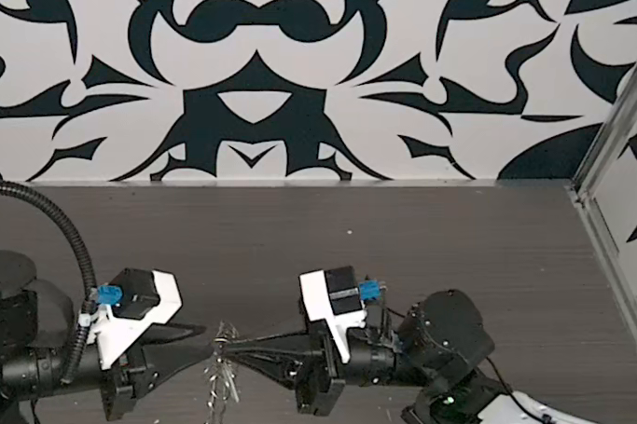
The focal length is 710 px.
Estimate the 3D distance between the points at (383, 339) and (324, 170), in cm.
65.9
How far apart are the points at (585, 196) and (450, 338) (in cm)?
84.6
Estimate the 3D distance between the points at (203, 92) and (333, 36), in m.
0.22
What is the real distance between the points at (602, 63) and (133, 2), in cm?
72.4
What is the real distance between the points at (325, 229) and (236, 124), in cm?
23.1
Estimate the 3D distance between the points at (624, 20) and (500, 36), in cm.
17.4
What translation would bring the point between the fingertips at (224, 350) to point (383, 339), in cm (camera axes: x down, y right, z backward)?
-1.2, 14.3, 1.4
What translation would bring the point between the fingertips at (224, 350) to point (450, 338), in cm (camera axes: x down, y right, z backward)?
-1.8, 18.7, 6.4
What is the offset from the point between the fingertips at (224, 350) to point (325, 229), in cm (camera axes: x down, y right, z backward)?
-13.2, 16.9, -51.8
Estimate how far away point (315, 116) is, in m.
1.17
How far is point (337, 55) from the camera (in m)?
1.08
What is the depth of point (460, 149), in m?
1.24
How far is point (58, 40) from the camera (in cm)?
104.9
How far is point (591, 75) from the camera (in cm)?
111.1
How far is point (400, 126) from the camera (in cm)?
118.3
